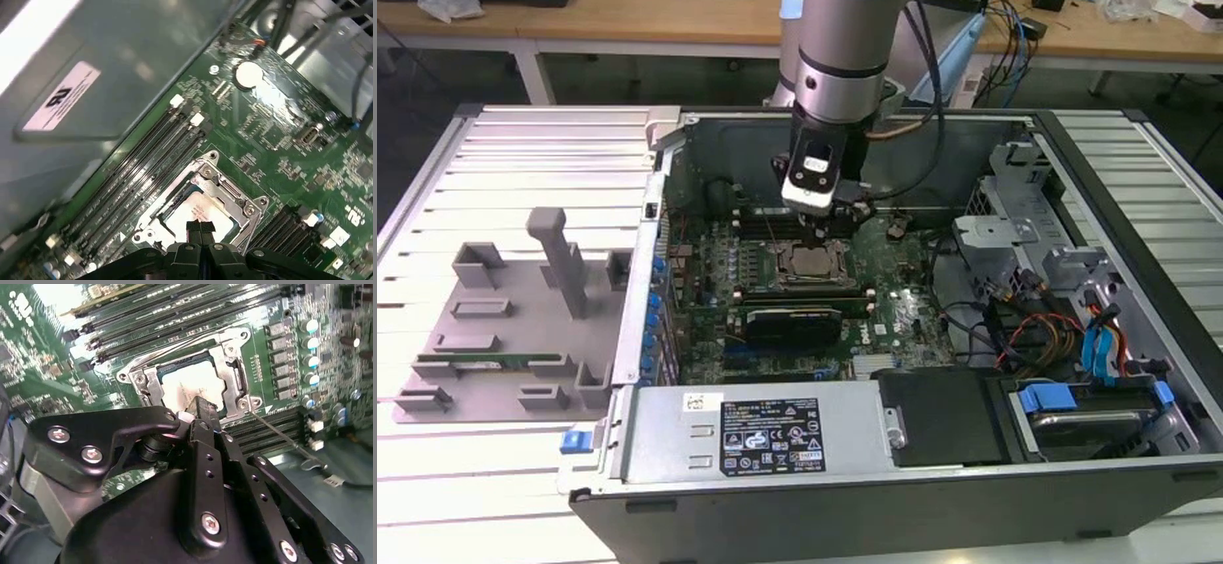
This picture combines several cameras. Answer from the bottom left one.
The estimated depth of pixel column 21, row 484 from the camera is 7 cm.
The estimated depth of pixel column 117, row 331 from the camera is 16 cm.
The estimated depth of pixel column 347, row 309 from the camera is 16 cm.
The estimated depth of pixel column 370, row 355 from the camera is 17 cm.
